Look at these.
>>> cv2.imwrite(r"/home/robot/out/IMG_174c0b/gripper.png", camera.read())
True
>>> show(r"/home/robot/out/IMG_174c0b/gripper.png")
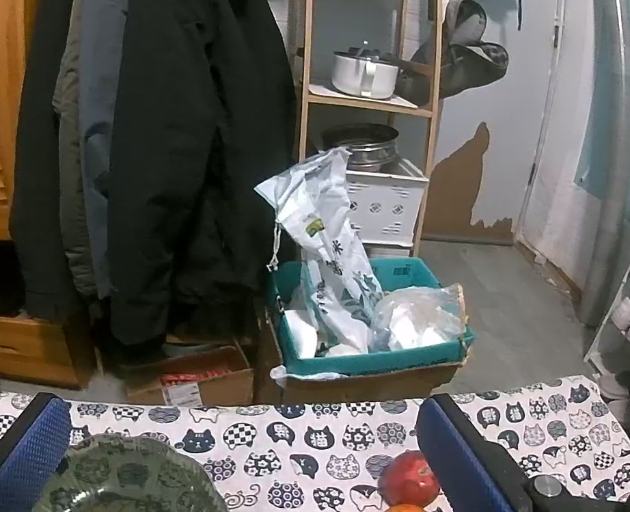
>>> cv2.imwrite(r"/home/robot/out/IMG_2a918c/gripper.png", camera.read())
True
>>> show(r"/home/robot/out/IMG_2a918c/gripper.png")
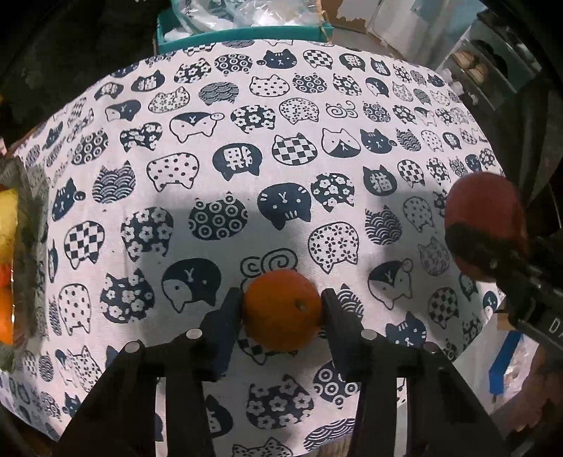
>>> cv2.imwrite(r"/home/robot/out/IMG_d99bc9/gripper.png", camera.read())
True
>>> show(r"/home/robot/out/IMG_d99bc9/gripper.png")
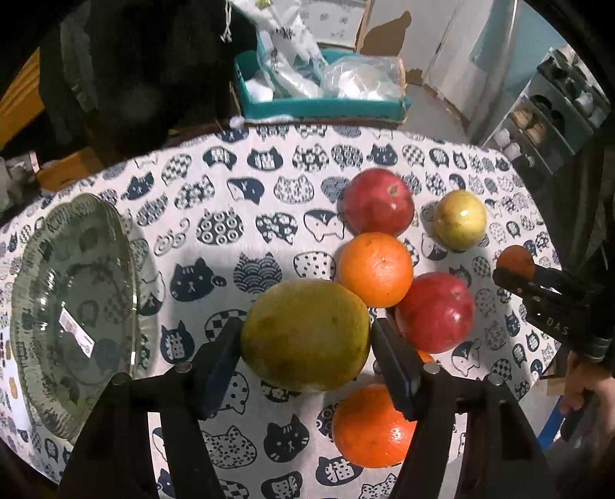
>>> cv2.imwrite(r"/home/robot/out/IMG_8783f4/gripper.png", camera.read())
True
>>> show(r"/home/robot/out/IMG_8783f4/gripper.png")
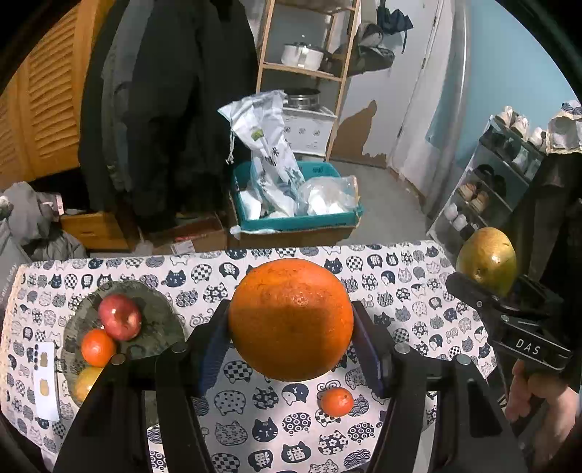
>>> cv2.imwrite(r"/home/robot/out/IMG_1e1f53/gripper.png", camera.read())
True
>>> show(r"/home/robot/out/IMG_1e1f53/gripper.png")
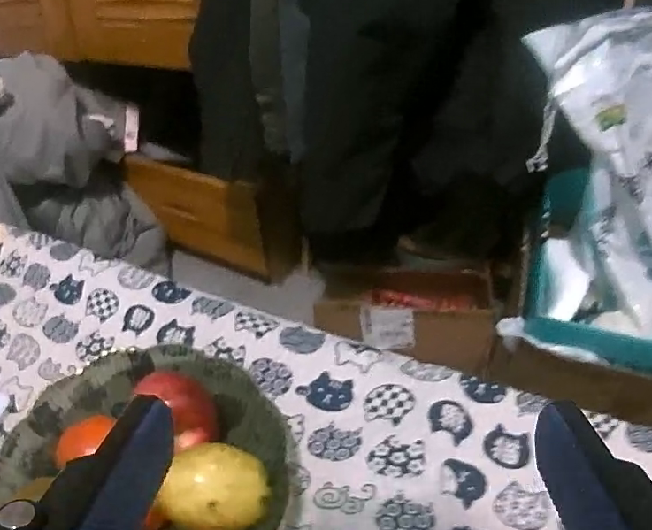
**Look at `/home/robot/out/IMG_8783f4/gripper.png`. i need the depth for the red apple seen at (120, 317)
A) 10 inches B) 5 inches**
A

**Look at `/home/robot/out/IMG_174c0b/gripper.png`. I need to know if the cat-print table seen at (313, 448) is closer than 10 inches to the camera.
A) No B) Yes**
A

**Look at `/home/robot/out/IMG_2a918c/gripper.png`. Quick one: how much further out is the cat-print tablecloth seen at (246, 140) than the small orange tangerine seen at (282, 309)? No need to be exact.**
3 inches

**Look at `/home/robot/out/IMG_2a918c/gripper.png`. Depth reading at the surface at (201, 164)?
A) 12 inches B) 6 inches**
B

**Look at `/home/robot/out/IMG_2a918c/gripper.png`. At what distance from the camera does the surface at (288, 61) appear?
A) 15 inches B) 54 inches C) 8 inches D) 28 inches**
C

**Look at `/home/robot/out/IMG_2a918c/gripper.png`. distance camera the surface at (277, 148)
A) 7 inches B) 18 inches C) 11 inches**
A

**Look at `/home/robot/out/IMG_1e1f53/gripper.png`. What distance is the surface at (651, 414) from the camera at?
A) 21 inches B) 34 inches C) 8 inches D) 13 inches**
A

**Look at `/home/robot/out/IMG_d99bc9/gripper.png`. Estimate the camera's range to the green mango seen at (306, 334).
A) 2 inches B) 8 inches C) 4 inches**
C

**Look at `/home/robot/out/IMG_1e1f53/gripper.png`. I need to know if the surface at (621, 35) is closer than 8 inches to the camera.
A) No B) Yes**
A

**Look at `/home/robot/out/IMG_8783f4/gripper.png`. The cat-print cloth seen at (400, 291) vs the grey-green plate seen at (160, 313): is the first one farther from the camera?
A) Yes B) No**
A

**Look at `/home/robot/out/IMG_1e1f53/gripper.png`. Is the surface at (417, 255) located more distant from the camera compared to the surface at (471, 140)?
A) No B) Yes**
B

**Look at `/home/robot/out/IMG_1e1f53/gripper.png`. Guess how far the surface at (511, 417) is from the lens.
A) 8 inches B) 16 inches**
B

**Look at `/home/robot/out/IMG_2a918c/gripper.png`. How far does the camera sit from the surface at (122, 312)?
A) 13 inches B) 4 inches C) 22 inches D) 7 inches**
B

